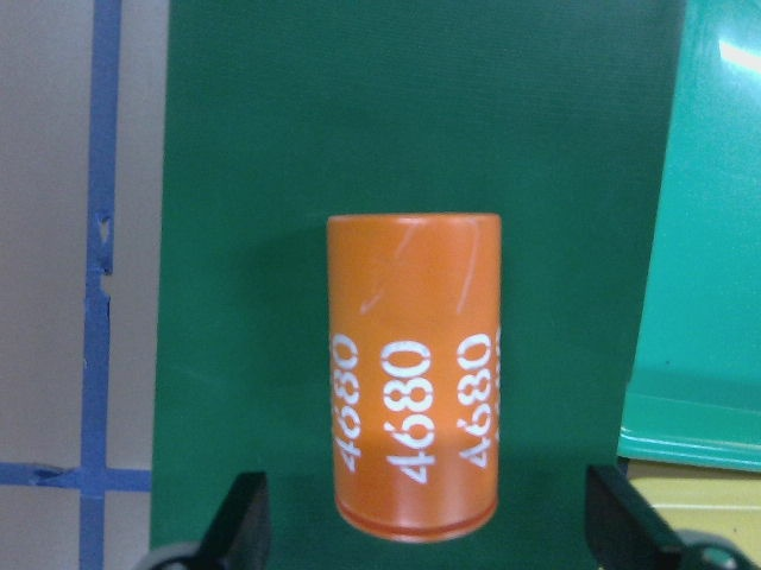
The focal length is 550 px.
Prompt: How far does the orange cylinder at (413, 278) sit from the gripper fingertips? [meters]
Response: 0.07 meters from the fingertips.

